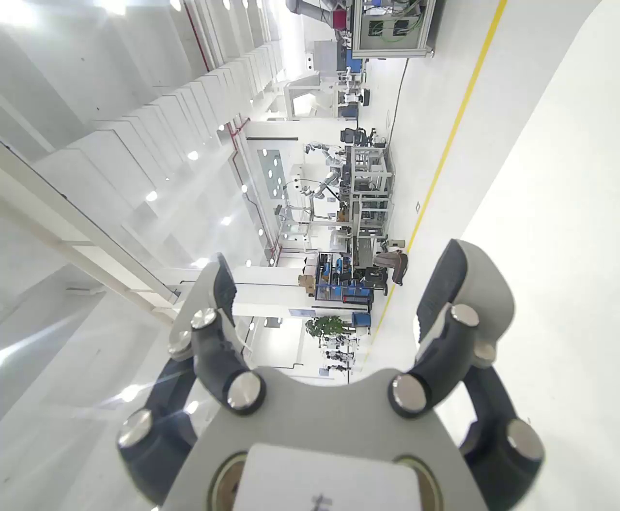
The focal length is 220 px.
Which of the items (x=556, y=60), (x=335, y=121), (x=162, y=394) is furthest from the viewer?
(x=335, y=121)

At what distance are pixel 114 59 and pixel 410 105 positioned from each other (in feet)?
14.79

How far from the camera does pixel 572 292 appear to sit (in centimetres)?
29.3

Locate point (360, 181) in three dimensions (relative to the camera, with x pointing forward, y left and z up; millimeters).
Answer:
(4888, -711, 1293)

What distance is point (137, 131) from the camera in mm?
2972

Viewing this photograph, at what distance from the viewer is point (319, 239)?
24.413 feet

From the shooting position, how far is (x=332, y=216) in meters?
6.86

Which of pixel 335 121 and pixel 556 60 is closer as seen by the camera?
pixel 556 60

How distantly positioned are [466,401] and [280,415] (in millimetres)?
717

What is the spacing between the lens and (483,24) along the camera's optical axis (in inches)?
59.19

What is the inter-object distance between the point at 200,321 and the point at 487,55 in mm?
2204

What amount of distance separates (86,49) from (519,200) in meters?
5.12

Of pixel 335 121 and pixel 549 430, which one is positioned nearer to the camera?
pixel 549 430

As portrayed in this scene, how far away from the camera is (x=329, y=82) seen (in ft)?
18.64

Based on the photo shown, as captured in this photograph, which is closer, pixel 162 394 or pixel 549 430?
pixel 162 394

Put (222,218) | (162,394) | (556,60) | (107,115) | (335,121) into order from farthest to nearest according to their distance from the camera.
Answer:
(335,121), (222,218), (107,115), (556,60), (162,394)

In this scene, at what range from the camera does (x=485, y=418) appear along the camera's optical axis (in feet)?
0.22

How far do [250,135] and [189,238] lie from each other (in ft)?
12.38

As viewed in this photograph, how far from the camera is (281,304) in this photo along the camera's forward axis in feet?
17.31

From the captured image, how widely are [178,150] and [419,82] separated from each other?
12.412 feet

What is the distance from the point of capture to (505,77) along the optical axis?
1.31m

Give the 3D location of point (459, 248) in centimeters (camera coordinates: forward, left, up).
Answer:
(9.3, -5.6, -0.4)

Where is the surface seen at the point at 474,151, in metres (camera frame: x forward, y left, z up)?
(1.642, -1.110, 0.668)
